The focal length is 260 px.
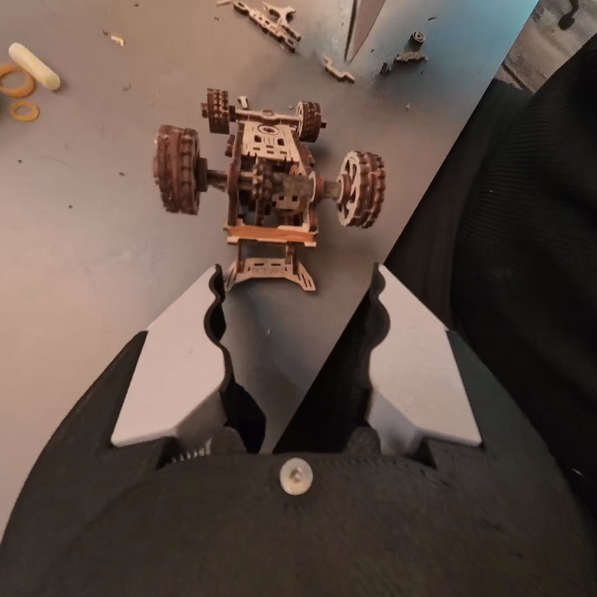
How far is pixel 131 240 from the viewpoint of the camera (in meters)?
0.15

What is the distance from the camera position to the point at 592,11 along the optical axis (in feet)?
5.31

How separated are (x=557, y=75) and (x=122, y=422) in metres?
0.29

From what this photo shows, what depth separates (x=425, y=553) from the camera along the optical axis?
0.136ft

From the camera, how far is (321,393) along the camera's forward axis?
0.17 metres

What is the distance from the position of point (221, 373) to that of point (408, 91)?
0.902ft

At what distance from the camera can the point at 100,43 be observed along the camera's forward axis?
0.562 ft

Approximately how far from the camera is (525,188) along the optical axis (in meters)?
0.17

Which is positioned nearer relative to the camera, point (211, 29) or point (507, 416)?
point (507, 416)

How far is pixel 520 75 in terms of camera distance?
4.406 feet

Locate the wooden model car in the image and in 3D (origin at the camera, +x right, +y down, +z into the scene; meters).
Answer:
(269, 185), at (-0.012, -0.047, 0.110)

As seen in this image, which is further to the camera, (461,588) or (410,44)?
(410,44)

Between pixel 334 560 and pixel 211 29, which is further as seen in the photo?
pixel 211 29

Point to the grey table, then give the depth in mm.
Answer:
(68, 284), 143 mm

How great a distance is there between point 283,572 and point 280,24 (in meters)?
0.30

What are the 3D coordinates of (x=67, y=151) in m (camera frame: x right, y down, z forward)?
(-0.137, -0.087, 0.155)

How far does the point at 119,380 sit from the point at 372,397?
0.07m

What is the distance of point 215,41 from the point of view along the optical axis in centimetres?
19.1

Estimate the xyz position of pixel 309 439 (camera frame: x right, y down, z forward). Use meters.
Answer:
(0.006, 0.084, 0.159)

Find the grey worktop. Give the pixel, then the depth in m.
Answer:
(68,250), 0.146 m
